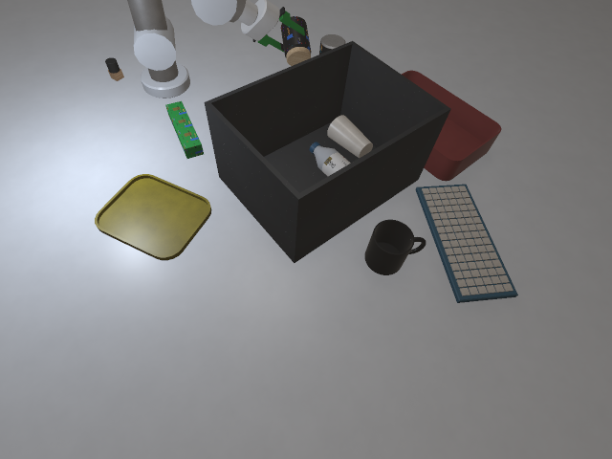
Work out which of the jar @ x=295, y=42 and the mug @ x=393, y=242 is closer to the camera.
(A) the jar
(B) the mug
(B)
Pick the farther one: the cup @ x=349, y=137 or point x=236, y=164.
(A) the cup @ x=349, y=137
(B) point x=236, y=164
(A)
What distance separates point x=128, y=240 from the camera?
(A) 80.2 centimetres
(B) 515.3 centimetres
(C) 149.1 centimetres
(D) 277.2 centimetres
(A)
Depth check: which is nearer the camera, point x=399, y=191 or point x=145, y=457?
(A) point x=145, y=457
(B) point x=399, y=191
(A)
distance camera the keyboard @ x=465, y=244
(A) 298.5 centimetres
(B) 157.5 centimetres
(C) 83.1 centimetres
(C)
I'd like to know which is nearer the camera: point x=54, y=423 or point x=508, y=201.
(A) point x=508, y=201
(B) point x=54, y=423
(B)
